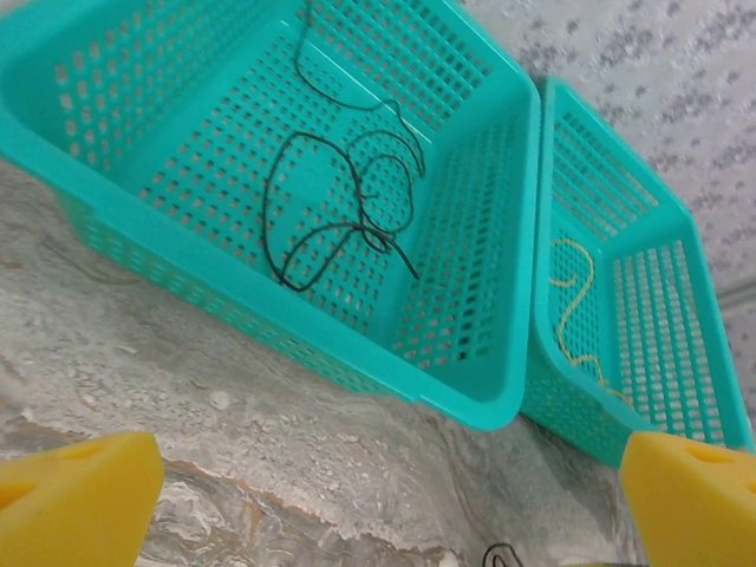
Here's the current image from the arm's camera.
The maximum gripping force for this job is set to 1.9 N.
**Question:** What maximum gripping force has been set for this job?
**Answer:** 1.9 N

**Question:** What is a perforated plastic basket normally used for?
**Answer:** It is normally used for storing, sorting or carrying small items.

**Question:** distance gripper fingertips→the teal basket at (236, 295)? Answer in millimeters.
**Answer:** 97 mm

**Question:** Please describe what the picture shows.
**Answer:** Two perforated teal baskets sit side by side on a marble-patterned surface, one holding a dark cord and the other a pale yellow cord, with yellow gripper fingers visible at the lower corners.

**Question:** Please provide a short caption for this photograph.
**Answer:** Two teal plastic baskets holding cords rest on a marbled surface.

